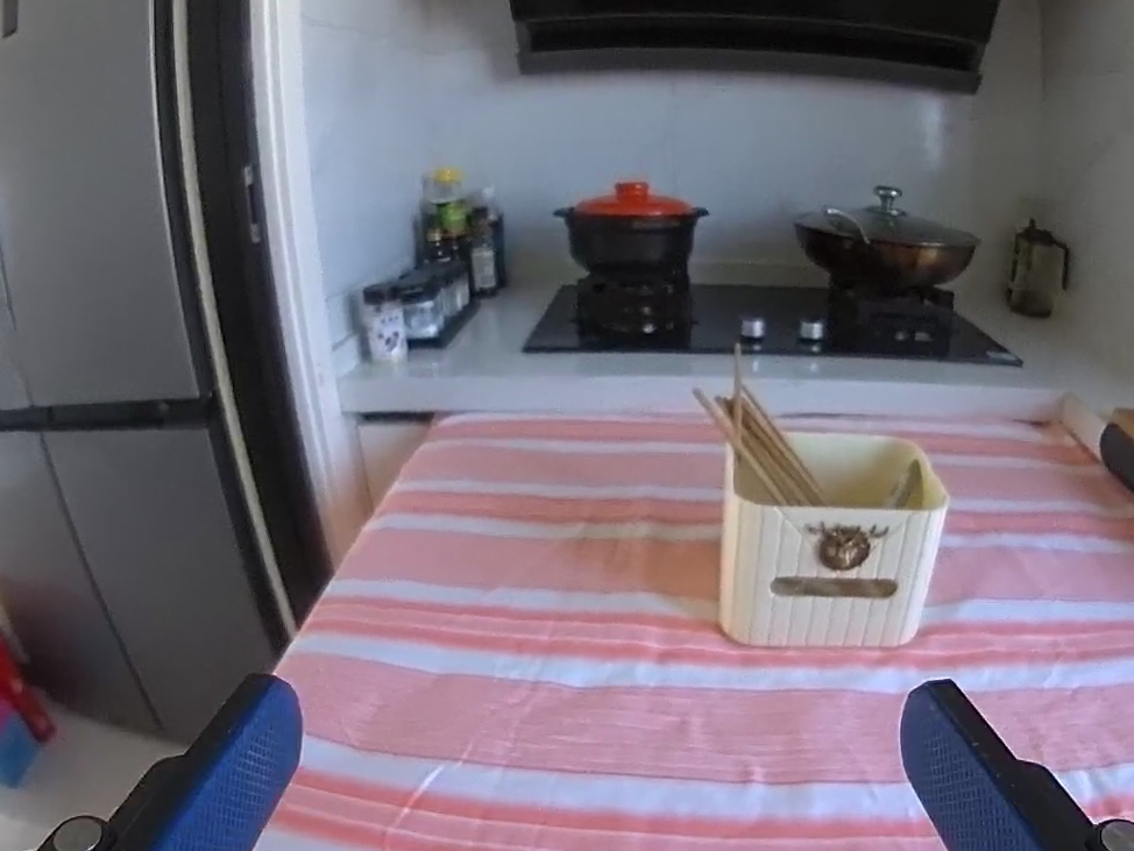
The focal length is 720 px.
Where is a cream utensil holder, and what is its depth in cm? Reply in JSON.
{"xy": [807, 578], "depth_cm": 49.9}
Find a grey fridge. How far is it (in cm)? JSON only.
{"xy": [56, 298], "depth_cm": 86.5}
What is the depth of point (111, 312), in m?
0.87
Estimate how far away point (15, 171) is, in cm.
77.2
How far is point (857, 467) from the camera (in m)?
0.58
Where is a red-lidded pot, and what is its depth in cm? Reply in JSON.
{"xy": [632, 231], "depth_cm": 105.8}
